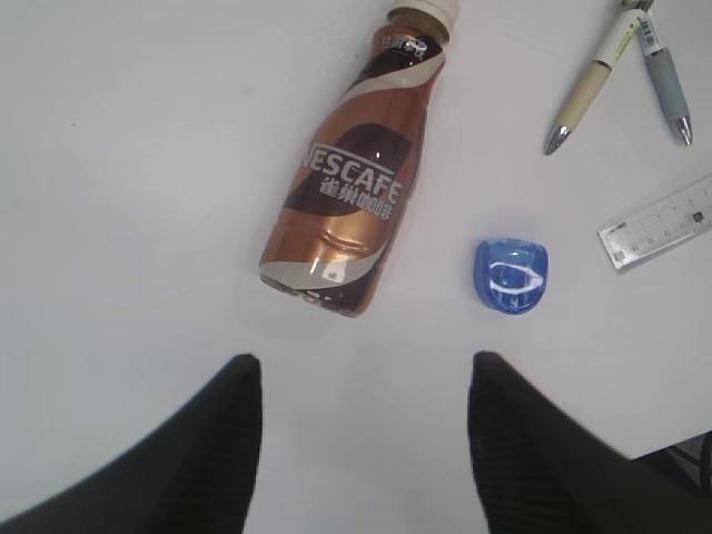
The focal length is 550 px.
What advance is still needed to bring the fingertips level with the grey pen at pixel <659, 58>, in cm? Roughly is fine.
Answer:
22 centimeters
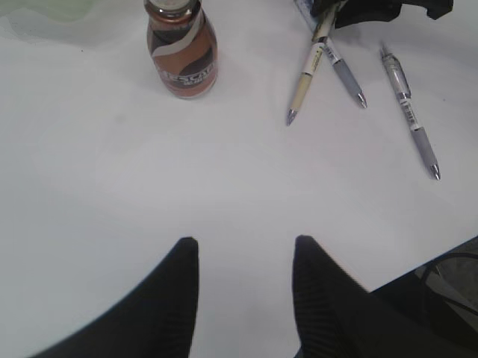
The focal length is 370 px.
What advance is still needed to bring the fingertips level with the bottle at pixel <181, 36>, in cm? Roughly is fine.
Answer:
18 centimeters
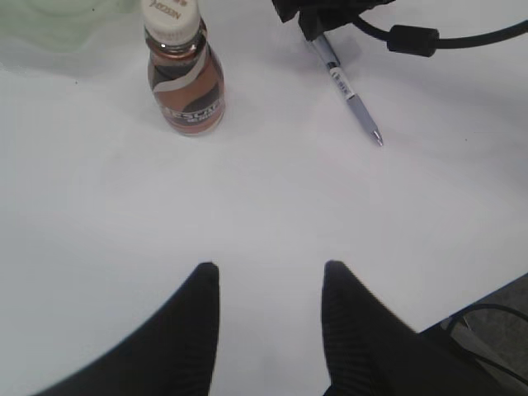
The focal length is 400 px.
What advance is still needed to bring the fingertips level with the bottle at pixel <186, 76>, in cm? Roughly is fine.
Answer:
18 centimeters
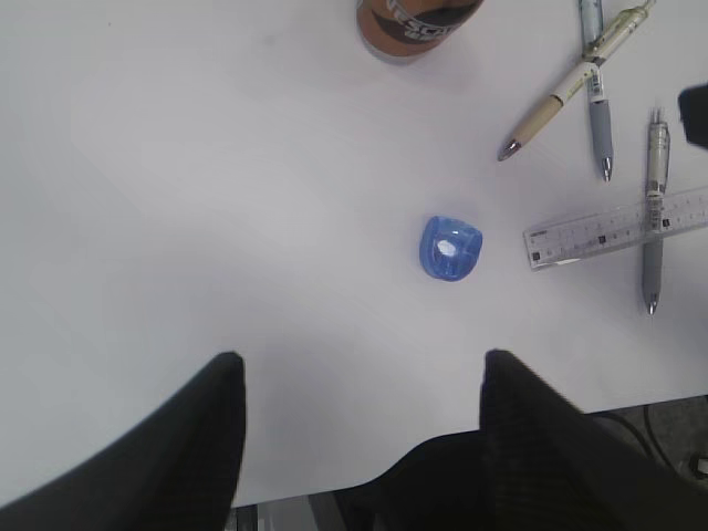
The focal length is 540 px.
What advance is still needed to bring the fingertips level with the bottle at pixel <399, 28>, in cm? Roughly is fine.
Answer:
23 centimeters
